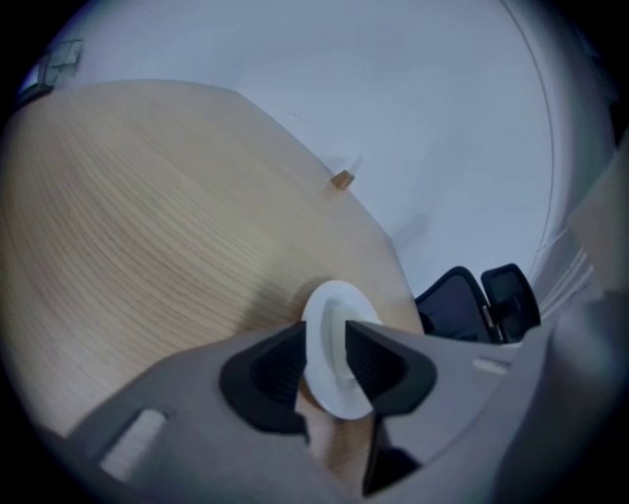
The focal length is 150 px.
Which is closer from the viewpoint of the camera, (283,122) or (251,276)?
(251,276)

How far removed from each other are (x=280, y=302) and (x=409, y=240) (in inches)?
32.79

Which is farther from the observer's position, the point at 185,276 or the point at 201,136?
the point at 201,136

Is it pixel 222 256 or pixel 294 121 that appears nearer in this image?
pixel 222 256

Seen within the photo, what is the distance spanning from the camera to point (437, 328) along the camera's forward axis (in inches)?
22.14

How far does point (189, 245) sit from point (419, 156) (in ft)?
2.46

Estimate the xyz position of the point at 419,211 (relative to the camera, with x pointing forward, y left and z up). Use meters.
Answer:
(0.637, -0.501, 0.197)

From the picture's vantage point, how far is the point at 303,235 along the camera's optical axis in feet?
0.71

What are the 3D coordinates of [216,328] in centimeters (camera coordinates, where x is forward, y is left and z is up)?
(8.8, 7.3, -5.6)

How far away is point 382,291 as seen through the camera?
32.6 cm

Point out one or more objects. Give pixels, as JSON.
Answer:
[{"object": "plate", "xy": [334, 326]}]

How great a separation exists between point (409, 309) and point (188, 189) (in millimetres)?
573

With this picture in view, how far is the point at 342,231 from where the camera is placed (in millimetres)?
324

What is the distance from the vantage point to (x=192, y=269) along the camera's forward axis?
94 millimetres

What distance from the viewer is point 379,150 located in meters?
0.49

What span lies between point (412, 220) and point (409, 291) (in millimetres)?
375

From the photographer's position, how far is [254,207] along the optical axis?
17.4 cm

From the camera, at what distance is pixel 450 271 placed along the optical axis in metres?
0.58
